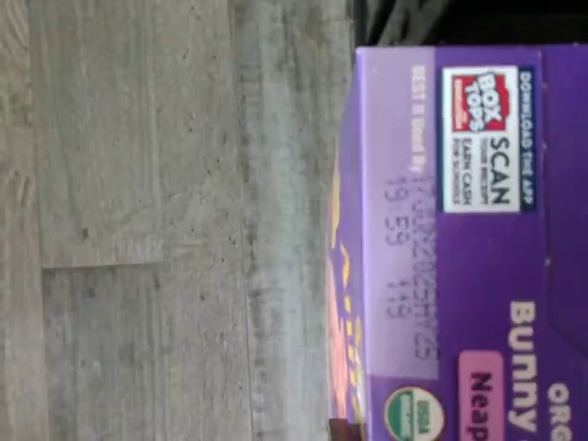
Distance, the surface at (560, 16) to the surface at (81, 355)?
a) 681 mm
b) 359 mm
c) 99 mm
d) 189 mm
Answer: b)
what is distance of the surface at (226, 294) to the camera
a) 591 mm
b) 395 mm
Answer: b)
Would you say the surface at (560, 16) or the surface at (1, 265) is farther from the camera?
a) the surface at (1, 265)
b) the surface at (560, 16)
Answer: a)
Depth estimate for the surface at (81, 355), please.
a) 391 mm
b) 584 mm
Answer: a)
